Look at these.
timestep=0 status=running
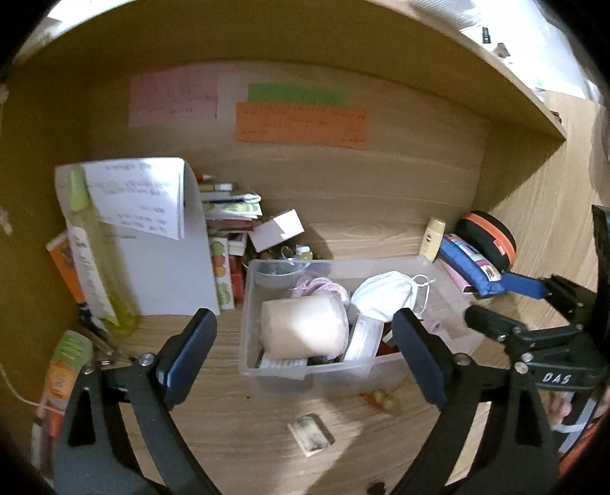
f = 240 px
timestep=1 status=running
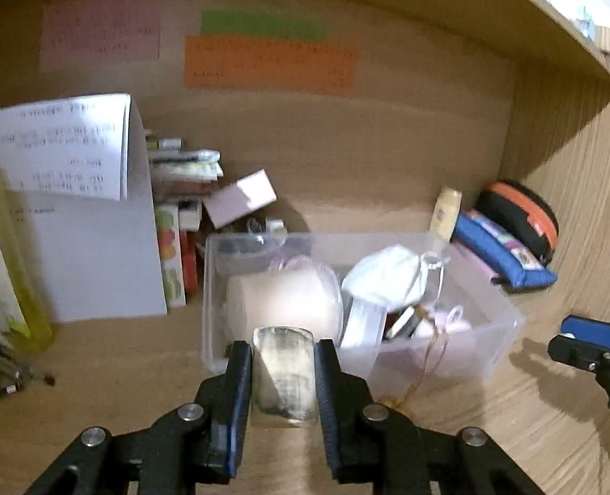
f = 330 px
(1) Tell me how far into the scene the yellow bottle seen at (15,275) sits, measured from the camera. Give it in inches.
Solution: 7.7 inches.
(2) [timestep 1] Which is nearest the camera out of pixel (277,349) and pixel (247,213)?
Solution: Pixel (277,349).
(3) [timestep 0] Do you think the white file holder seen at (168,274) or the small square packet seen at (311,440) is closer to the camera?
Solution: The small square packet.
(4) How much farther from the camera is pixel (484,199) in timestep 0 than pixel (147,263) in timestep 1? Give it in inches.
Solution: 5.6 inches.
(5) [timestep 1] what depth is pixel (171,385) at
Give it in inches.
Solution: 8.9 inches.
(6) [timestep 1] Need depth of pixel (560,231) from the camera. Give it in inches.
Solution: 15.5 inches.
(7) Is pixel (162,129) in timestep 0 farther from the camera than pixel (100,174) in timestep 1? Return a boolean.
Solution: True
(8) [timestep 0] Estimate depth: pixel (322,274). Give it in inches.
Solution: 11.9 inches.
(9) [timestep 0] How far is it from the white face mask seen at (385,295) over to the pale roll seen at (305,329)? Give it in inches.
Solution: 4.3 inches.
